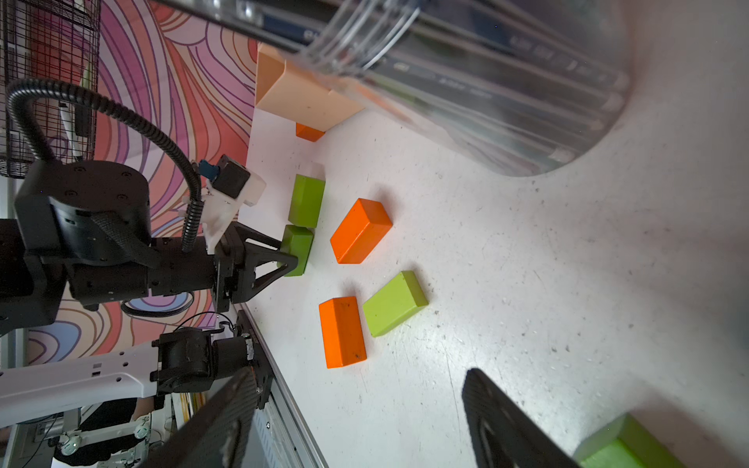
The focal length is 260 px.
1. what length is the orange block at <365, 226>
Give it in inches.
3 inches
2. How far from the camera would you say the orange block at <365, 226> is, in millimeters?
233 millimeters
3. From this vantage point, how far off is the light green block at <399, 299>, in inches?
8 inches
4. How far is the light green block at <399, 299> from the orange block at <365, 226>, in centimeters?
7 centimeters
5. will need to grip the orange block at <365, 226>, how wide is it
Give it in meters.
0.04 meters
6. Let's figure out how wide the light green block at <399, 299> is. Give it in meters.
0.03 meters
